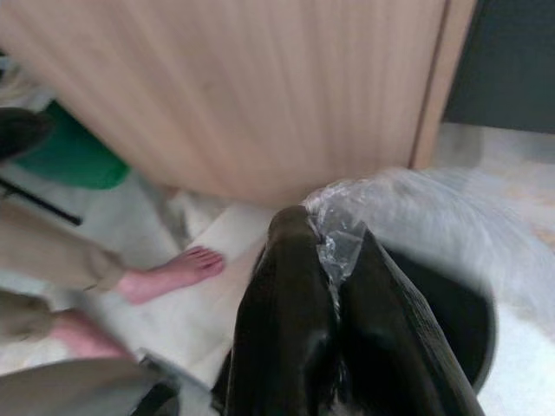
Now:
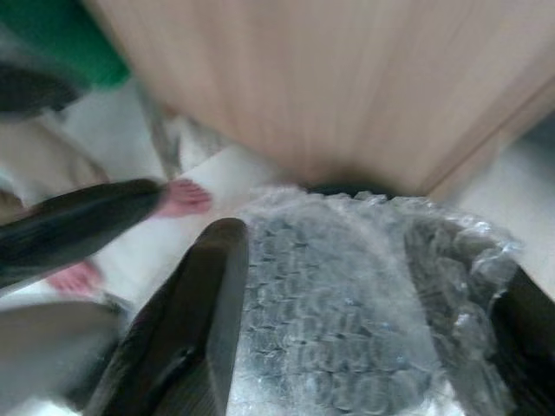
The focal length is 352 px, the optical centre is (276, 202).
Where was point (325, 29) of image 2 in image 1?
[249, 72]
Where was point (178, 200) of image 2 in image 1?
[192, 268]
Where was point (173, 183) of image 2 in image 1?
[185, 253]
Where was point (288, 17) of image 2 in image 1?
[219, 74]
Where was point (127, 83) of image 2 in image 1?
[129, 177]
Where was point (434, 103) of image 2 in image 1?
[363, 104]
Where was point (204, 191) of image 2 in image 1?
[214, 253]
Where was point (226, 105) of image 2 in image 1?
[210, 167]
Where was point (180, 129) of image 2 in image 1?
[182, 203]
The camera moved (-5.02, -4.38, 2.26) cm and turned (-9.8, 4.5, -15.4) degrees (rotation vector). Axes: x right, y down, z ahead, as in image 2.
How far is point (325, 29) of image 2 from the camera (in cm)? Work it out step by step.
In image 1: (249, 72)
Lens distortion: small
Corrected for the turn = (249, 72) rotated by (9.8, -4.5, 15.4) degrees = (265, -9)
Shift in x = 265 - 325 = -60 px
Pixels from centre = 265 - 276 = -11 px
Depth = (focal length * move right - pixels from centre * move ahead) / shift = (352 * (-5.02) - (-11) * 2.26) / (-60) = (-1767.04 - (-24.86)) / (-60) = -1742.18 / (-60) = 29.0 cm
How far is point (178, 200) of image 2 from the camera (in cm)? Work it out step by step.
In image 1: (192, 268)
Lens distortion: small
Corrected for the turn = (192, 268) rotated by (9.8, -4.5, 15.4) degrees = (157, 180)
Shift in x = 157 - 178 = -21 px
Pixels from centre = 157 - 276 = -119 px
Depth = (focal length * move right - pixels from centre * move ahead) / shift = (352 * (-5.02) - (-119) * 2.26) / (-21) = (-1767.04 - (-268.94)) / (-21) = -1498.1 / (-21) = 71.3 cm
